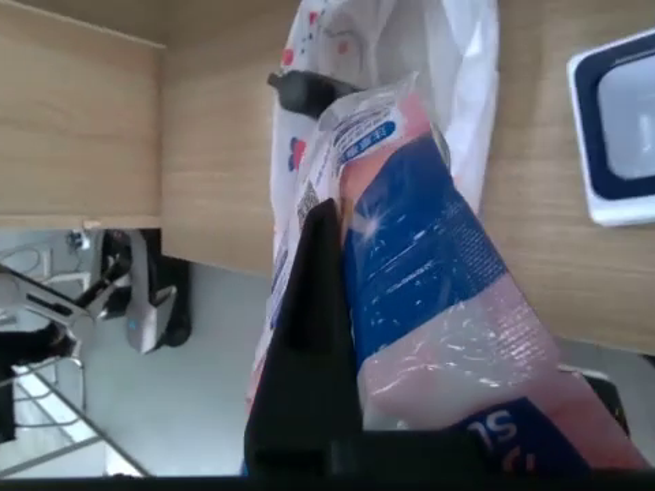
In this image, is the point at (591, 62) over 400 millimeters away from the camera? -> no
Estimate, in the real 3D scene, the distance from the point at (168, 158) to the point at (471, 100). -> 481 millimeters
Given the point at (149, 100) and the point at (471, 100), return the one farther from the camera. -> the point at (149, 100)
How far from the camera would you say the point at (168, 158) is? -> 661 millimeters
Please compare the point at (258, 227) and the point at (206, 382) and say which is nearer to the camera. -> the point at (258, 227)
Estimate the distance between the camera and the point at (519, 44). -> 341 millimeters
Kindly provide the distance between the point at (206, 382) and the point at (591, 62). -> 1797 millimeters
